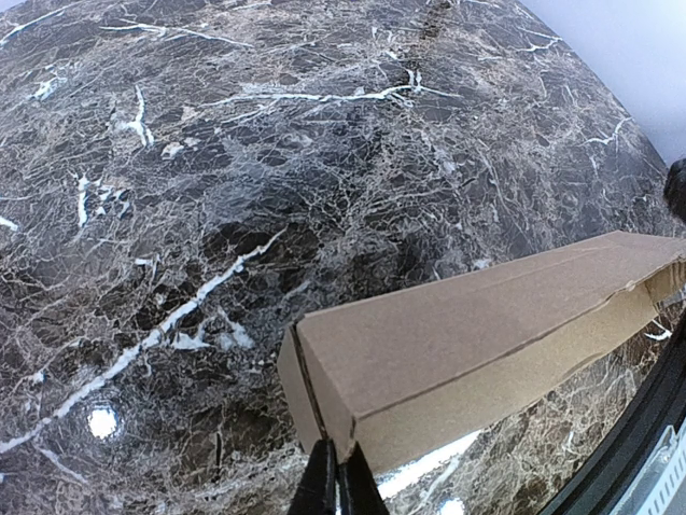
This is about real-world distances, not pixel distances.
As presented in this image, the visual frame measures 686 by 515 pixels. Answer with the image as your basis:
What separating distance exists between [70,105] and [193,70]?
0.352 feet

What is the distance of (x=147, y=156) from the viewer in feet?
0.719

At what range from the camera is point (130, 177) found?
21.1 centimetres

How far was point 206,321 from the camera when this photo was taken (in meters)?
0.188

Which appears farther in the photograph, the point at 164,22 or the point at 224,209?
the point at 164,22

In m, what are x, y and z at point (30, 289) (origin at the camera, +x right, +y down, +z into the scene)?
(-0.189, 0.019, 0.168)

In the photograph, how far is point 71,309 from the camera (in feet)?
0.561

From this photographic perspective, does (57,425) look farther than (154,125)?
No

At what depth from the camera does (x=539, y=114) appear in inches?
13.29

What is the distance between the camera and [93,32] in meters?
0.260

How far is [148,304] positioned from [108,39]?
0.890 feet

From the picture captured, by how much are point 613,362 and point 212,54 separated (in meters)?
0.420

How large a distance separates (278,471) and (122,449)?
0.083 m

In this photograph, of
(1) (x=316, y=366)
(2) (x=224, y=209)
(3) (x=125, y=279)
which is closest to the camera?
(1) (x=316, y=366)

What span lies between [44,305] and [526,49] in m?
0.576

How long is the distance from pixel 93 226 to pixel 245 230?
0.099 meters

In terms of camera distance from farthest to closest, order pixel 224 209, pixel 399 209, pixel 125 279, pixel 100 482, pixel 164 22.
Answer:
1. pixel 164 22
2. pixel 399 209
3. pixel 224 209
4. pixel 125 279
5. pixel 100 482

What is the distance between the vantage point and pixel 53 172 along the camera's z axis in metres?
0.199

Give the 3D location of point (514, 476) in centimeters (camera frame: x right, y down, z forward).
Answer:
(10.8, 13.6, 18.6)

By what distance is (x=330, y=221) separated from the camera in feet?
0.750

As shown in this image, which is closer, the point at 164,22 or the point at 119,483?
the point at 119,483

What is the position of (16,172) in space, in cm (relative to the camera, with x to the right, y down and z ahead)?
(-23.9, -6.3, 19.2)

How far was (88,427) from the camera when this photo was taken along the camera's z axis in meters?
0.149
